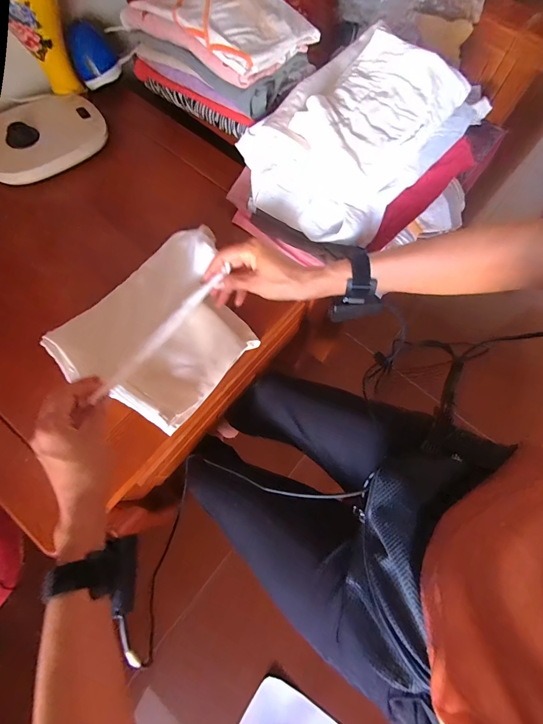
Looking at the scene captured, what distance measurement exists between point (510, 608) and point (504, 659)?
26 millimetres

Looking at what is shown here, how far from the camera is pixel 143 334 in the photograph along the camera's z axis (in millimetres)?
498

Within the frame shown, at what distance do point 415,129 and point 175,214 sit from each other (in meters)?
0.389

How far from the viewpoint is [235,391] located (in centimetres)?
58.5

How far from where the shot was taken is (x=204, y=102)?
1.897 ft

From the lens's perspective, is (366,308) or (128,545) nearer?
(128,545)

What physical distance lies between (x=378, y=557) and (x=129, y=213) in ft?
2.093

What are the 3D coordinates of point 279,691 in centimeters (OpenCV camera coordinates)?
(2.0, 78.9, 82.2)

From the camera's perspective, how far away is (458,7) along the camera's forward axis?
2.436 ft

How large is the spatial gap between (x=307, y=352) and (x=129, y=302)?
0.685 meters

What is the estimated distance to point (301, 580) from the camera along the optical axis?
48.7cm

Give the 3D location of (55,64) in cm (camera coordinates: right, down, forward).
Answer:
(-38.2, -52.6, 60.6)

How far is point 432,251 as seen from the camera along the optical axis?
0.382 metres

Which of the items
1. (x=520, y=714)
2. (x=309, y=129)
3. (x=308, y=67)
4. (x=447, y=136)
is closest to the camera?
(x=520, y=714)

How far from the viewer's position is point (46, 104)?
2.021ft

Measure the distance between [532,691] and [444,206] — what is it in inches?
32.84

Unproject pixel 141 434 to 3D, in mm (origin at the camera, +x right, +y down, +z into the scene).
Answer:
(-182, 101, 480)

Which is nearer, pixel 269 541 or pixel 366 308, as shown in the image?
pixel 366 308

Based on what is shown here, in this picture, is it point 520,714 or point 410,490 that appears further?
point 410,490

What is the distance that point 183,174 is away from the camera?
0.634 metres

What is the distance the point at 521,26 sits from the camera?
79.1cm

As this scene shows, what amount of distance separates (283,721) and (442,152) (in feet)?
3.968

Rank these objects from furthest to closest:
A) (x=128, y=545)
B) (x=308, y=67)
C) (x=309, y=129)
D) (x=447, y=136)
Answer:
(x=308, y=67) > (x=447, y=136) > (x=309, y=129) > (x=128, y=545)
